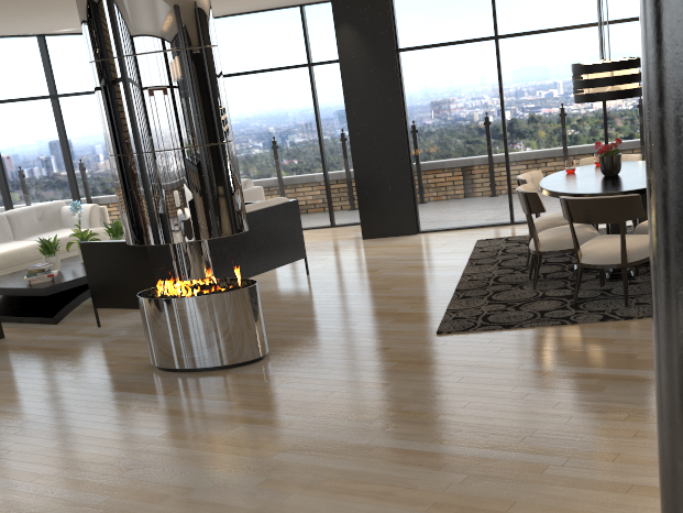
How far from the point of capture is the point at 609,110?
10.7 metres

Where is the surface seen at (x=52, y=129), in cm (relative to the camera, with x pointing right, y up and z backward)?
(-348, 150, -1230)

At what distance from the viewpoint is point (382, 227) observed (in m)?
11.4

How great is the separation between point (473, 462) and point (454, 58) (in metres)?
7.30

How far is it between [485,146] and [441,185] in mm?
660

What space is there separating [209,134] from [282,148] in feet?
21.2

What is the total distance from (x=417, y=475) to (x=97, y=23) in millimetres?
3668

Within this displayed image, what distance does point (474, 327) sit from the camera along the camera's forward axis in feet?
22.4

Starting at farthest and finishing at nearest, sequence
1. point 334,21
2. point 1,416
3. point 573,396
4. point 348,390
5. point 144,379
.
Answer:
point 334,21, point 144,379, point 1,416, point 348,390, point 573,396

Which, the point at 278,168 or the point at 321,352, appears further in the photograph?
the point at 278,168

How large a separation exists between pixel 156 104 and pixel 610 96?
3108 millimetres

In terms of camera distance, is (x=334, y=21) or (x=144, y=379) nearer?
(x=144, y=379)

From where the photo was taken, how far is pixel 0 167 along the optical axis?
11.6 metres

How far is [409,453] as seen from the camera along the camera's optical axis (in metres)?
4.67

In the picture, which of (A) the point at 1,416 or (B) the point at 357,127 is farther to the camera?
(B) the point at 357,127

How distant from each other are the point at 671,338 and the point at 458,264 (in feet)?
23.7

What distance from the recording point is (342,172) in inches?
502

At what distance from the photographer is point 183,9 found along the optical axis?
6296 mm

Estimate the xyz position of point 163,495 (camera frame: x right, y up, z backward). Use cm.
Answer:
(-85, -113, -457)

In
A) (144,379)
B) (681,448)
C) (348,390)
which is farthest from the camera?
(144,379)

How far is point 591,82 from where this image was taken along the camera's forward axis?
6.99 m

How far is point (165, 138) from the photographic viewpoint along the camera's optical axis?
21.0ft

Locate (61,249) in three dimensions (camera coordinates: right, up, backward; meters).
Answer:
(-3.10, 0.06, -11.11)
